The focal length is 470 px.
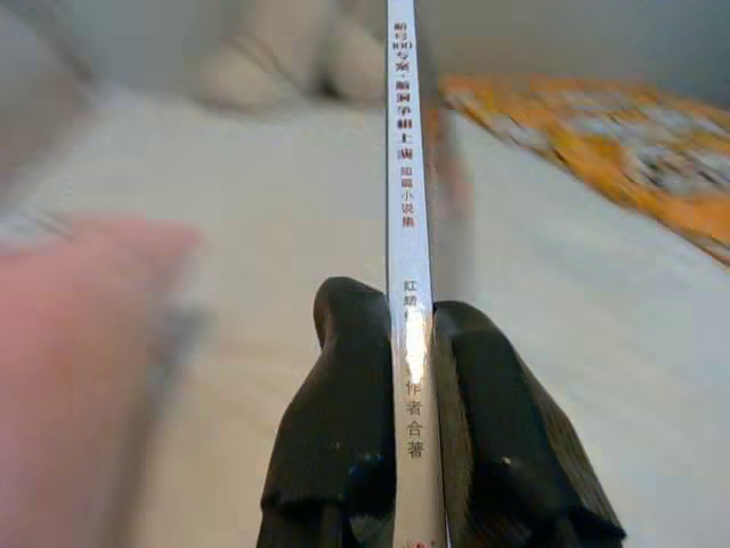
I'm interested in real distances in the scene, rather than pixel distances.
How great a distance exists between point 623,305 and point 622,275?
2.20 inches

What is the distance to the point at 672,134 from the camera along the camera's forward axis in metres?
0.880

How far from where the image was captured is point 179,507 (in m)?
0.258

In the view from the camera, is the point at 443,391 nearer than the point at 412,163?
Yes

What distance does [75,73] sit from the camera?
39.01 inches

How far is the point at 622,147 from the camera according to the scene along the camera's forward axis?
2.554 feet

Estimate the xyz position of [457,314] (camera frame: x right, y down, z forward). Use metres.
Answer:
(0.017, 0.008, 0.088)

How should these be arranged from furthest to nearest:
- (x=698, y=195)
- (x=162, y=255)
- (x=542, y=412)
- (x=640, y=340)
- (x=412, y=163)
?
1. (x=698, y=195)
2. (x=640, y=340)
3. (x=162, y=255)
4. (x=412, y=163)
5. (x=542, y=412)

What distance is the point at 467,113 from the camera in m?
0.973

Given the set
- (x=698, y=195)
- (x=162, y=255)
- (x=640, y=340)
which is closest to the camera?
(x=162, y=255)

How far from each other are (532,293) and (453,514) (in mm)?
414

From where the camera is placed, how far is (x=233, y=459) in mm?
285

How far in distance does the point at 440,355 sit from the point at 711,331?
1.474ft

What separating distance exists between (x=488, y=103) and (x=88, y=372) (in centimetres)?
99.5

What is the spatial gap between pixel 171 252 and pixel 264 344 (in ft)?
0.339

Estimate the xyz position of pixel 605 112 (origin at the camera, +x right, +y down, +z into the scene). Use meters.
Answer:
(0.505, -0.345, 0.987)

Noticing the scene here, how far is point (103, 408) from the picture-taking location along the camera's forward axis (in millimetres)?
229

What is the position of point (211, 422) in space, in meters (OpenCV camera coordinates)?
(-0.105, 0.099, 0.309)

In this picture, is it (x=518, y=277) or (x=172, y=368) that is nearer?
(x=172, y=368)

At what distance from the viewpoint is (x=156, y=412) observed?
0.313 m

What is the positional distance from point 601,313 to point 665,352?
0.203 ft

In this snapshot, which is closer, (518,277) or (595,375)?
(595,375)

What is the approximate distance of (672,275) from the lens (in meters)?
0.493
